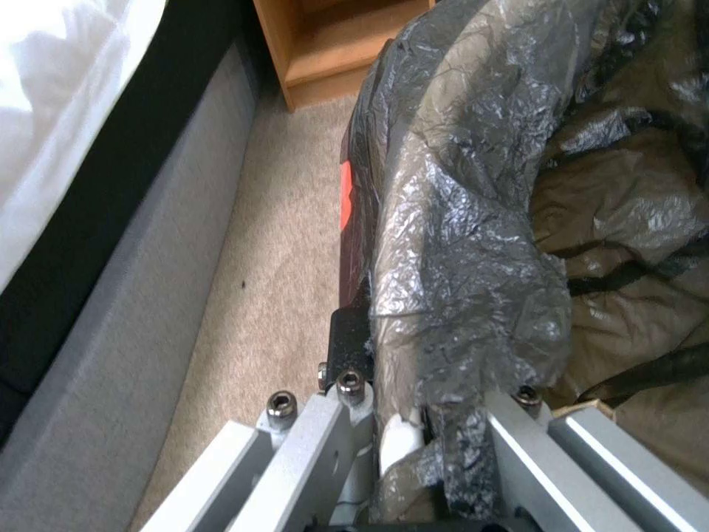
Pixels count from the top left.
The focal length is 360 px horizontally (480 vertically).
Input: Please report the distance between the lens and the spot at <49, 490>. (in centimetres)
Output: I'd say 40.9 cm.
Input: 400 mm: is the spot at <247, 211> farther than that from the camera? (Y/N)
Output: Y
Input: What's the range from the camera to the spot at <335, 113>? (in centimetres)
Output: 89.0 cm from the camera.
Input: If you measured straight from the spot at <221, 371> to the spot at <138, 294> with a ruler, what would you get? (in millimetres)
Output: They're about 158 mm apart.
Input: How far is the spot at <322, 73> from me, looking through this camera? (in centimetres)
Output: Close to 88.8 cm.
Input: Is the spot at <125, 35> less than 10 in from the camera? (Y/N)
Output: N
